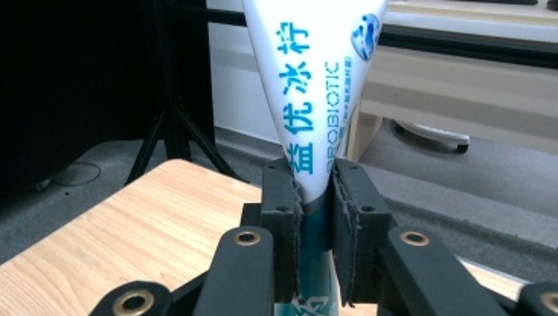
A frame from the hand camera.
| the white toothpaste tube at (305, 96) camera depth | 0.084 m |
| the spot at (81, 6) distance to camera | 1.193 m |
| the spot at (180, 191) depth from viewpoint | 0.475 m |
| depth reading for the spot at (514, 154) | 1.651 m |
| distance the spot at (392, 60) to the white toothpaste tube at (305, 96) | 1.217 m |
